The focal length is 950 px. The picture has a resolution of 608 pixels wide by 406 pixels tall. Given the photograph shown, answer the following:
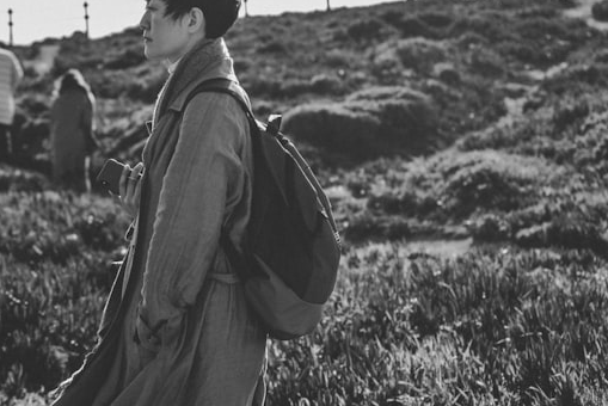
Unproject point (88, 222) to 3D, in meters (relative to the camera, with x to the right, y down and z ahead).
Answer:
(-2.33, 0.21, 10.15)

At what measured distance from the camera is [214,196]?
273 centimetres

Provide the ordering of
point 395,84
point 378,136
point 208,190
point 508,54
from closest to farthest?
point 208,190 < point 378,136 < point 395,84 < point 508,54

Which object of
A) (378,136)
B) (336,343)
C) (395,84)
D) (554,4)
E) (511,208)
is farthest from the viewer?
(554,4)

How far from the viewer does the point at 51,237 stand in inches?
372

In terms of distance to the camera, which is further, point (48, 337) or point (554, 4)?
point (554, 4)

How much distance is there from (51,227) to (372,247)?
3.43 m

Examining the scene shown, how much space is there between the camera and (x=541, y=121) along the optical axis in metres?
16.1

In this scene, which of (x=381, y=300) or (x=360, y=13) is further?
(x=360, y=13)

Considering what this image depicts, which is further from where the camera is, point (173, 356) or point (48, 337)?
point (48, 337)

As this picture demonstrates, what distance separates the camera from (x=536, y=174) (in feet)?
41.0

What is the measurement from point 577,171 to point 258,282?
34.7 feet

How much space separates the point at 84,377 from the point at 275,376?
9.93 feet

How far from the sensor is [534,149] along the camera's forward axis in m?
14.2

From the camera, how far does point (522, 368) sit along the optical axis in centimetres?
548

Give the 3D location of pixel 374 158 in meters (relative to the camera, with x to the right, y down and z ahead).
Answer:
(1.14, -0.73, 15.82)

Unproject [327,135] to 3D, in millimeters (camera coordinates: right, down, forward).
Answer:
(397, -1155, 16431)

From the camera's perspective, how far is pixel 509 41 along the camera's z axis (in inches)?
1009

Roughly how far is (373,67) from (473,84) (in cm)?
291

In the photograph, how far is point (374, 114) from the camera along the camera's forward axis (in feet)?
56.2

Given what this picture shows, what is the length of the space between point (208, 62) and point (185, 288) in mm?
739

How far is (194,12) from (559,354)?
138 inches

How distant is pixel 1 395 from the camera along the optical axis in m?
6.14
